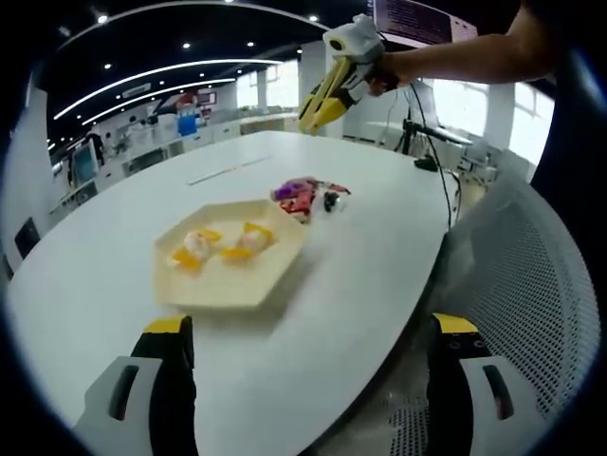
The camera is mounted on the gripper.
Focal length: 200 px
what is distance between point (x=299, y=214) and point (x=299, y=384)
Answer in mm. 247 mm
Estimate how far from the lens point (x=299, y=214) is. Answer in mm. 324 mm
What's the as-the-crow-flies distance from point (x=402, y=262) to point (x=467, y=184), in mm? 3696 mm
